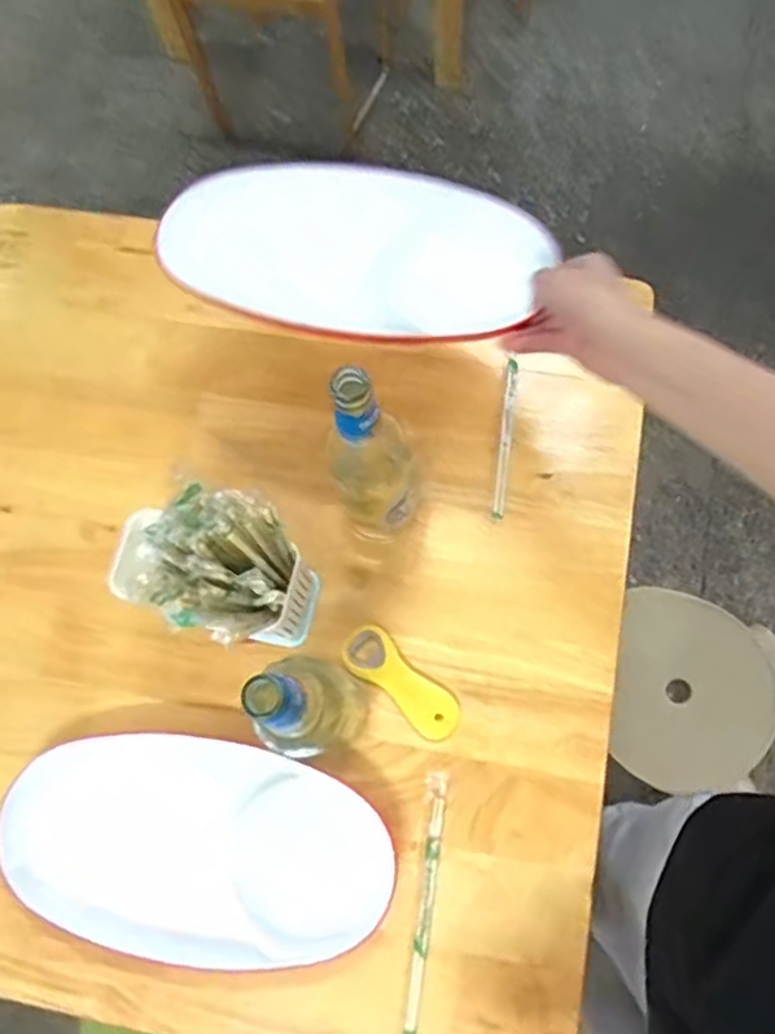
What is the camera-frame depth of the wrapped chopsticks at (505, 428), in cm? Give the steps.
Edge pixels: (514, 357), (497, 520)
Actual span across the view ~ 16.7 cm
Apparent span = sqrt((514 - 497)**2 + (520 - 357)**2) = 164 px
Focal length ~ 760 px
Distance from the camera = focal length * actual span / apparent span = 760 * 16.7 / 164 = 77.4 cm
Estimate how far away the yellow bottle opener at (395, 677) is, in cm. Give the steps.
Edge pixels: (350, 638), (453, 733)
Actual span across the view ~ 13.2 cm
Apparent span = sqrt((453 - 350)**2 + (733 - 638)**2) = 140 px
Distance from the camera = focal length * actual span / apparent span = 760 * 13.2 / 140 = 71.7 cm
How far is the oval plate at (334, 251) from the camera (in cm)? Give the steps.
Edge pixels: (172, 202), (554, 266)
Actual span across the view ~ 37.5 cm
Apparent span = sqrt((554 - 172)**2 + (266 - 202)**2) = 387 px
Distance from the camera = focal length * actual span / apparent span = 760 * 37.5 / 387 = 73.6 cm
